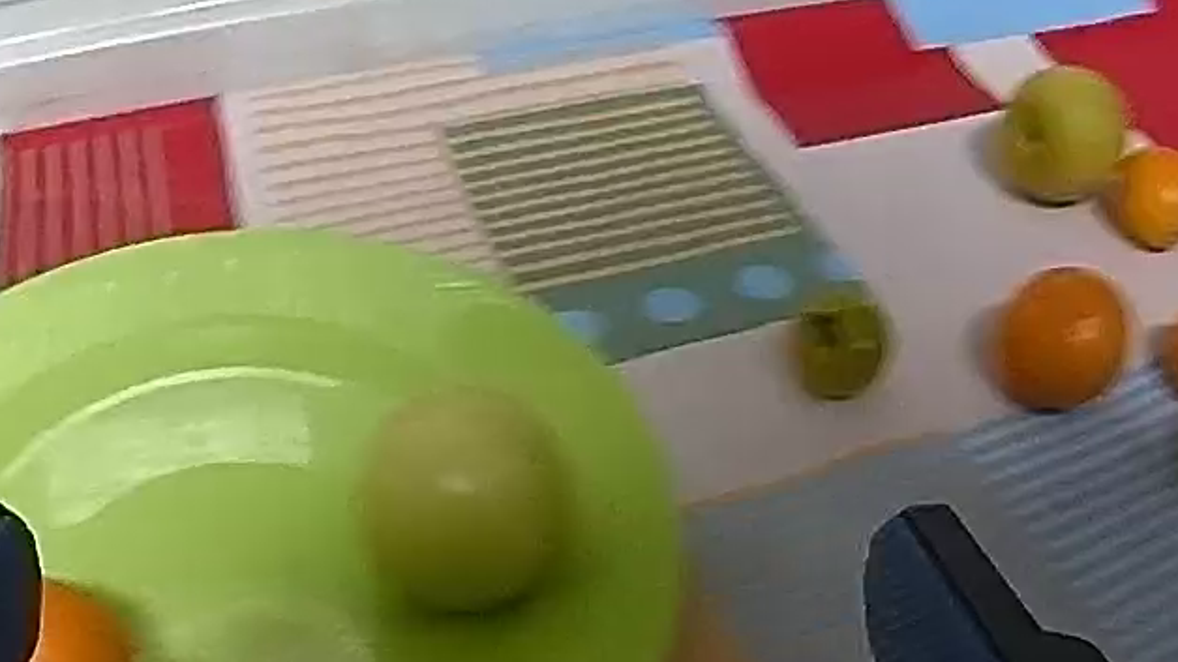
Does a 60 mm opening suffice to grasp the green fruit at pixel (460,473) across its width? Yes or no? yes
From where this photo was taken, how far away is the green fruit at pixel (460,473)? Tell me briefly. It's 240 mm away.
